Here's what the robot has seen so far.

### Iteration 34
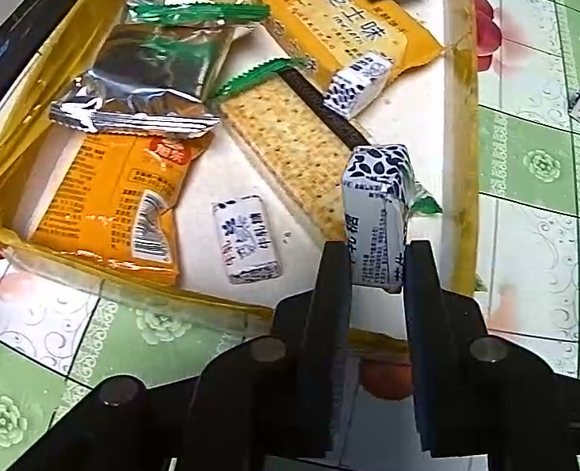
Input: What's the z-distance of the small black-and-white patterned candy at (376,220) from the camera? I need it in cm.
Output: 11.2 cm.

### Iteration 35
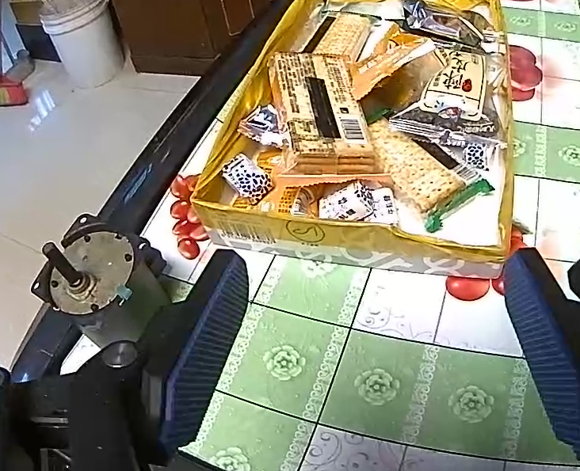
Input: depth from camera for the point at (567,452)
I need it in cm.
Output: 19.9 cm.
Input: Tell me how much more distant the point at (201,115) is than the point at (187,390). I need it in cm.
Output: 30.3 cm.
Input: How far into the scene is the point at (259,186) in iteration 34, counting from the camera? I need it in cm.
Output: 21.3 cm.
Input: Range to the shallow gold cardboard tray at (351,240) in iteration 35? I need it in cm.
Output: 26.9 cm.
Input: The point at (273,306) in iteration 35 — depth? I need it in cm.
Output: 28.7 cm.
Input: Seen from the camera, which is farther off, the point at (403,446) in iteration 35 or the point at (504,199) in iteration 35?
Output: The point at (504,199) in iteration 35.
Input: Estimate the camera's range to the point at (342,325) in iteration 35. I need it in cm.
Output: 27.2 cm.
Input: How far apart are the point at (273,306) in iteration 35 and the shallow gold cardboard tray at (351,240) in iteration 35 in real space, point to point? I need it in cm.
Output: 6.2 cm.
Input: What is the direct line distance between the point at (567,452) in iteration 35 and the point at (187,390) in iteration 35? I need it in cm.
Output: 20.4 cm.
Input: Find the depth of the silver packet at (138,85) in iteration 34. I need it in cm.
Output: 19.1 cm.
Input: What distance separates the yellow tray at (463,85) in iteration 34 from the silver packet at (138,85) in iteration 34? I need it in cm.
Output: 14.9 cm.
